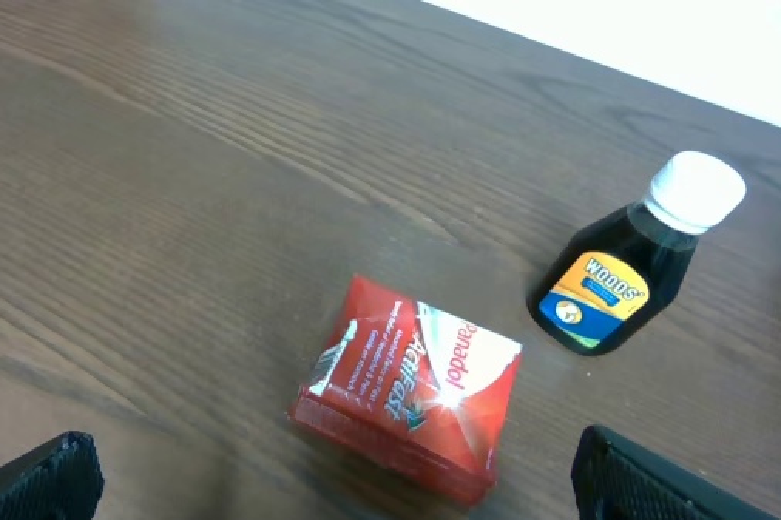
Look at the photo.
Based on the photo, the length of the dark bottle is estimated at 109 mm.
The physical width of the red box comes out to 79 mm.
